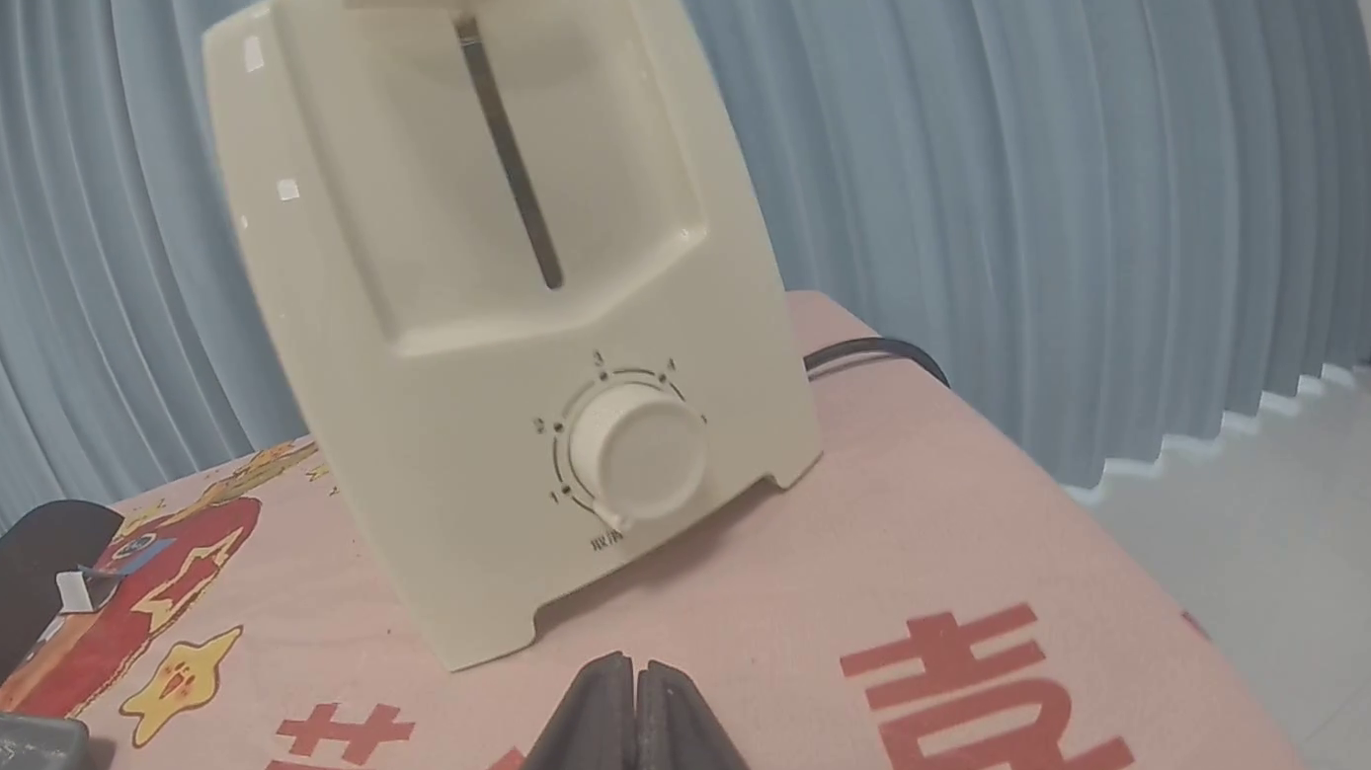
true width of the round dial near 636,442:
3.3 centimeters
